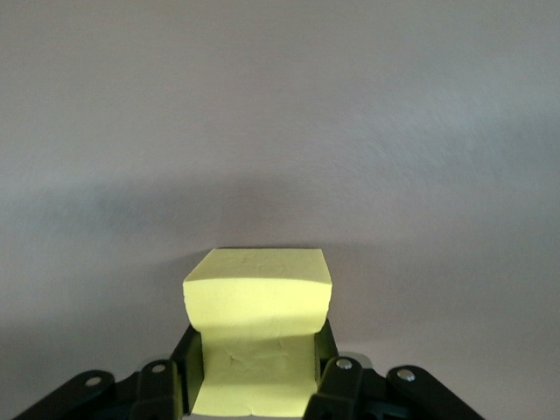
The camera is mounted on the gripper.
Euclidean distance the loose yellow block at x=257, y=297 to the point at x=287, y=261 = 3.5 cm
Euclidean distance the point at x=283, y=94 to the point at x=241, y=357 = 13.5 cm
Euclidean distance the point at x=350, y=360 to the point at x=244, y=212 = 10.4 cm
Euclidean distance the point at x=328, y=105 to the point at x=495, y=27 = 10.0 cm
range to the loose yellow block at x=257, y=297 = 13.5 cm
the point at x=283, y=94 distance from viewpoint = 18.8 cm
